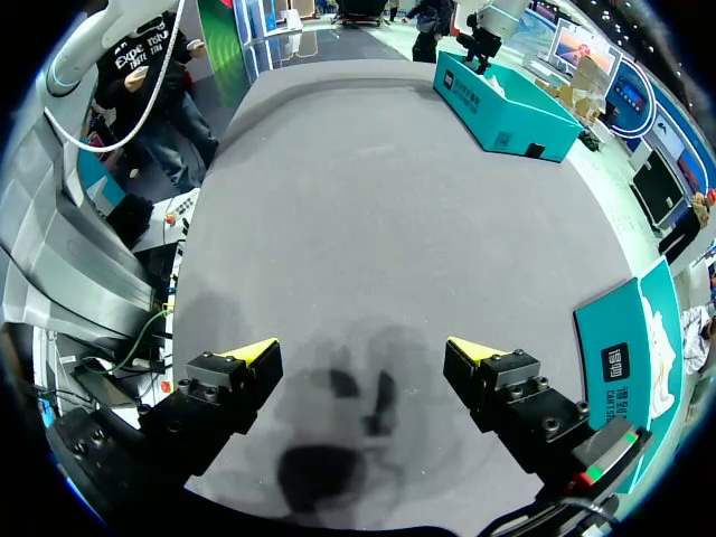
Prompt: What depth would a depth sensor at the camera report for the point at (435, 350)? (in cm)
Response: about 25.9 cm

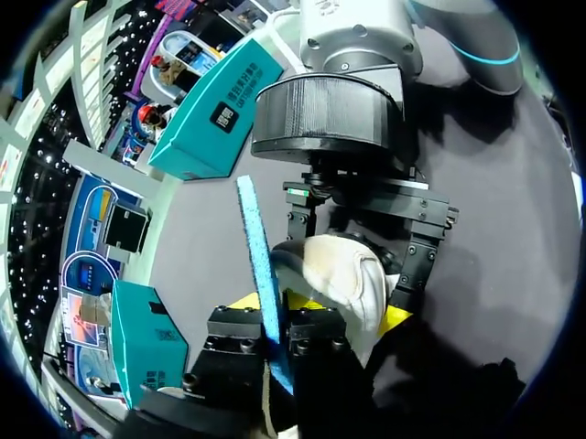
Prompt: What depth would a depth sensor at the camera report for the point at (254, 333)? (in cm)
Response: about 7.2 cm

